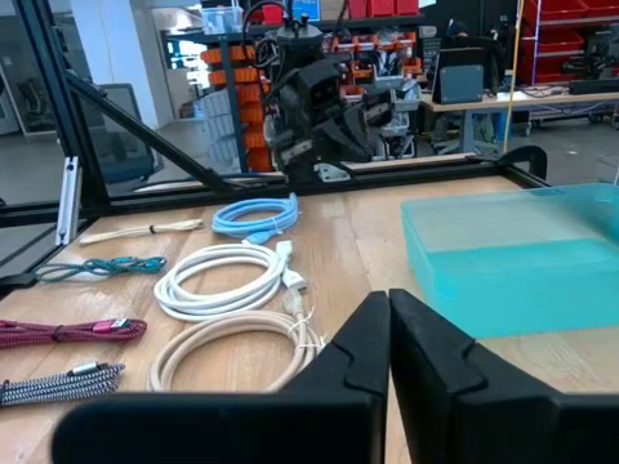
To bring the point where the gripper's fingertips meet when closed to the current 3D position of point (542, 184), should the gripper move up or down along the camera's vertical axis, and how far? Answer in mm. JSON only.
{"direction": "up", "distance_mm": 95}

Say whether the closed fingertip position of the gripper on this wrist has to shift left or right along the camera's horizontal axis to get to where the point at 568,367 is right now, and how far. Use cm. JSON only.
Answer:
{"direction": "right", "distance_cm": 17.7}

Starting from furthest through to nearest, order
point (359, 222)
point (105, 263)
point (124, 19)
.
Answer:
1. point (124, 19)
2. point (359, 222)
3. point (105, 263)

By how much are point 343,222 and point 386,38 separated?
1.779 m

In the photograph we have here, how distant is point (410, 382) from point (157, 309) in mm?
418

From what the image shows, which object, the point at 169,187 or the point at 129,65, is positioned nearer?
the point at 169,187

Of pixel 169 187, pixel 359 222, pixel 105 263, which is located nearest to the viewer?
pixel 105 263

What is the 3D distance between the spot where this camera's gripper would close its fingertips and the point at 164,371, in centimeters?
29.3

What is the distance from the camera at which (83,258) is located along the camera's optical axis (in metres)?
0.604

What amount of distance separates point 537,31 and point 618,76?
145.2 cm

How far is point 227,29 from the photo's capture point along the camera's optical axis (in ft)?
7.989

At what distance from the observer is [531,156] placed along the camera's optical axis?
2.438 feet

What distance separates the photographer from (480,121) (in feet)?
8.773

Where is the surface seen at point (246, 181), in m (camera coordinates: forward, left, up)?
(0.813, 0.118, 0.098)

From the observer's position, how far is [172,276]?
1.624ft

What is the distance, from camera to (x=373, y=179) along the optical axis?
75.5 centimetres

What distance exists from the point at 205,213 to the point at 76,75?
11.28 inches

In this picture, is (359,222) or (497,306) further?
(359,222)

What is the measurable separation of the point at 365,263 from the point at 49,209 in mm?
605

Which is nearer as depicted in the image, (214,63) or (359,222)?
(359,222)

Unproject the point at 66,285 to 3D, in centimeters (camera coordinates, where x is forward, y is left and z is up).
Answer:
(53.3, 29.6, -6.6)

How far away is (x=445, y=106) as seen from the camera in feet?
7.033

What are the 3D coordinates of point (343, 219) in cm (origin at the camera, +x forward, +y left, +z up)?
(62.8, -5.3, 1.8)

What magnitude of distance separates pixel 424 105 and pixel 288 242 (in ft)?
6.335

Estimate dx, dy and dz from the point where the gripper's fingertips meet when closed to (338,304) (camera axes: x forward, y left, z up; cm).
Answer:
(31.2, -1.0, -5.5)

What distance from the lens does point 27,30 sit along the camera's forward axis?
0.641 m

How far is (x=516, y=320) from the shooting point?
1.083 feet
